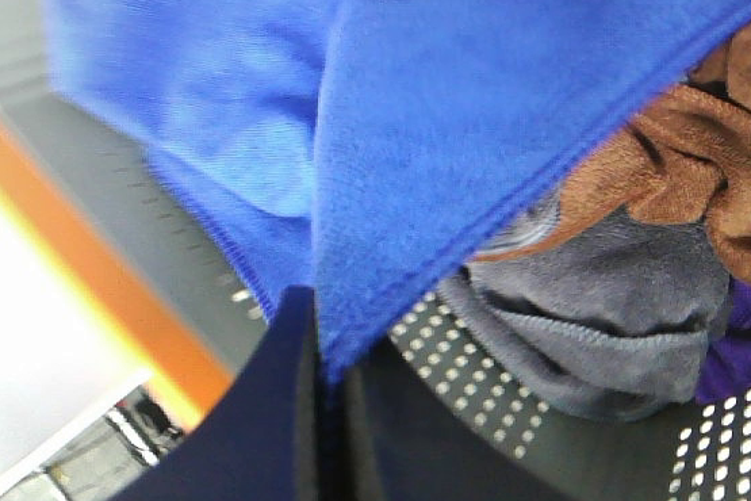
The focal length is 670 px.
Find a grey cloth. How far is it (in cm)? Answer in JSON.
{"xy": [602, 321], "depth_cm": 27.7}
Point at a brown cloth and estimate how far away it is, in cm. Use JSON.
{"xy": [678, 165], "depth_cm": 25.9}
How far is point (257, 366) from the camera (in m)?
0.089
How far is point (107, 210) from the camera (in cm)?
29.5
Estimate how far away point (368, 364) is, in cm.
8.9
